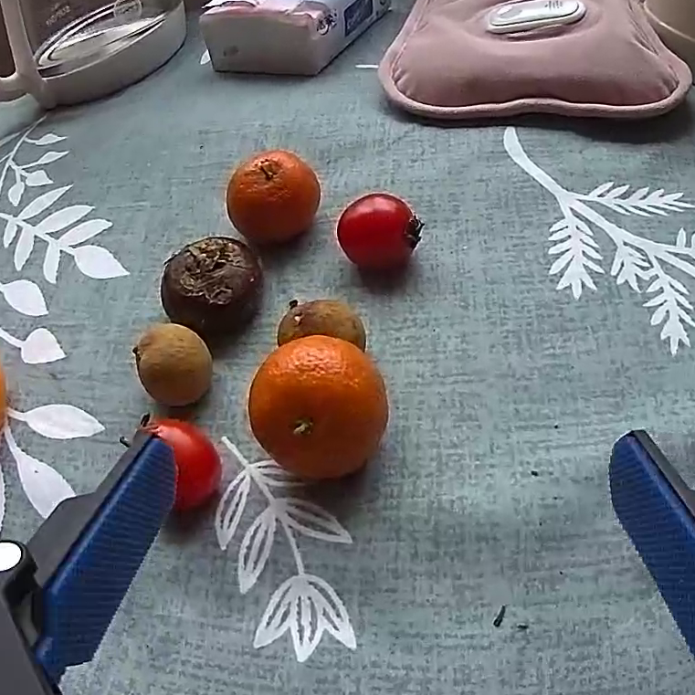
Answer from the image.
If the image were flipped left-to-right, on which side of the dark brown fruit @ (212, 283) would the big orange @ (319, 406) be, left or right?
left

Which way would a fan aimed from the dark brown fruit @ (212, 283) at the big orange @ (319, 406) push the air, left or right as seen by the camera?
right

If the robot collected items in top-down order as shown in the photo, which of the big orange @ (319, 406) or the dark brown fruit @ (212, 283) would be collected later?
the big orange

